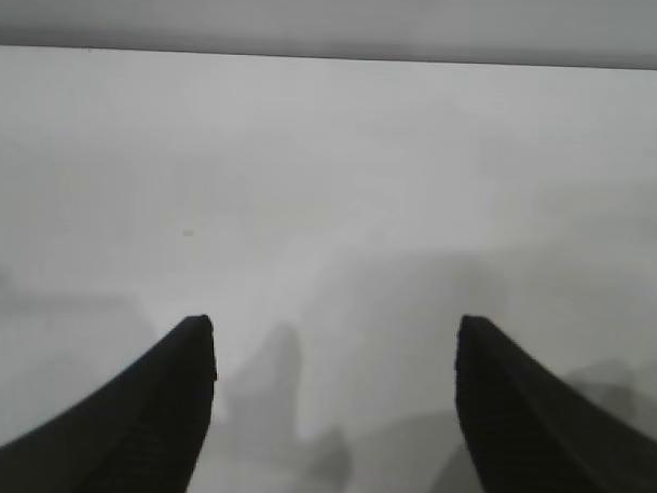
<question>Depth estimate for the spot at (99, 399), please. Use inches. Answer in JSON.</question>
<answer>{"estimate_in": 3.4}</answer>
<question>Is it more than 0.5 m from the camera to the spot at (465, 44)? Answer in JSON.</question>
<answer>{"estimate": false}</answer>
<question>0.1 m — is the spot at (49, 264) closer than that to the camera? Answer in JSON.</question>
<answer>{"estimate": false}</answer>
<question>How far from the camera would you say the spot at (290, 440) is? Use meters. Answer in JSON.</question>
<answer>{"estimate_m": 0.243}</answer>
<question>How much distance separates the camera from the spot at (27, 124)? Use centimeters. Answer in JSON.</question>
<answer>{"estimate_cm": 24.7}</answer>
